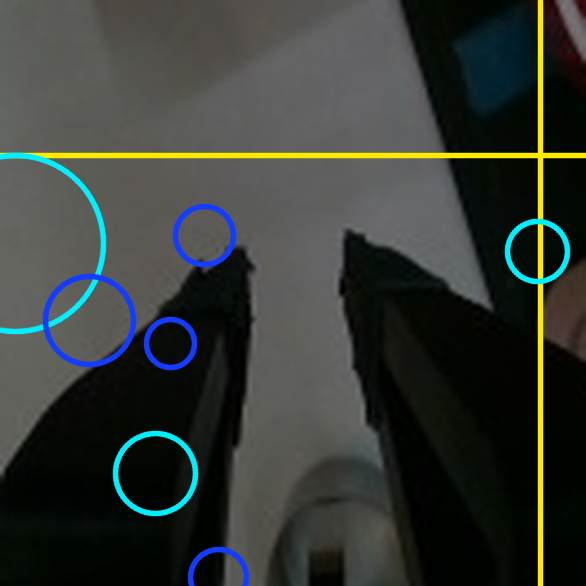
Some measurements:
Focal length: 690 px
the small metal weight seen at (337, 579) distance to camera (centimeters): 23.4
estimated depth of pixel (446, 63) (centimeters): 26.5
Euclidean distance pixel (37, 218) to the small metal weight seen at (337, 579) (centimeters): 16.8
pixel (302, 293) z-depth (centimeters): 28.1
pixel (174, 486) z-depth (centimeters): 7.5
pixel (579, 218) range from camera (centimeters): 26.3
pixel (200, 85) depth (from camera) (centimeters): 27.9
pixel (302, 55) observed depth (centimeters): 27.2
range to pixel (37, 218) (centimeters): 29.6
